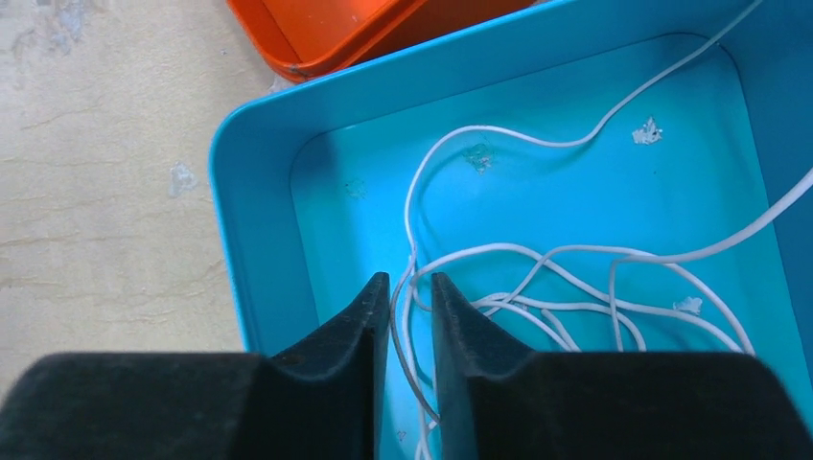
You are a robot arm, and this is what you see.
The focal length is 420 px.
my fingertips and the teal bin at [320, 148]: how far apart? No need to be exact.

3 inches

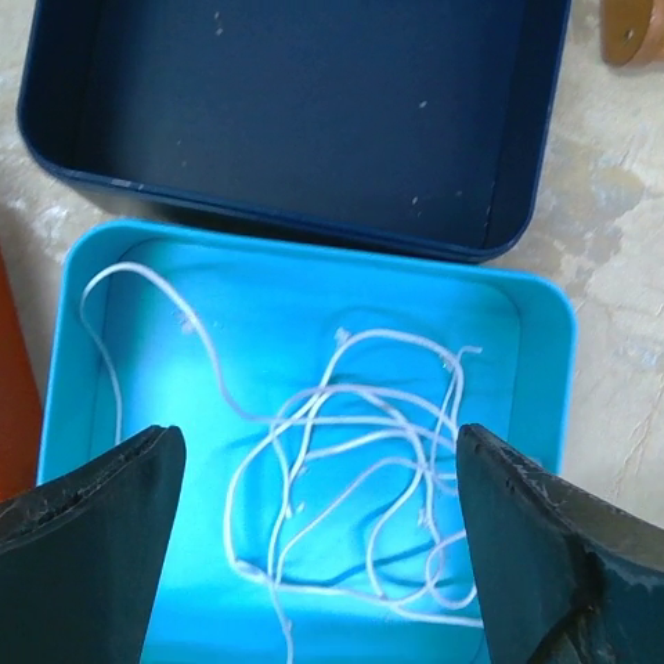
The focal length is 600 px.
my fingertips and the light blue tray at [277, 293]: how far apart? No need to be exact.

5 inches

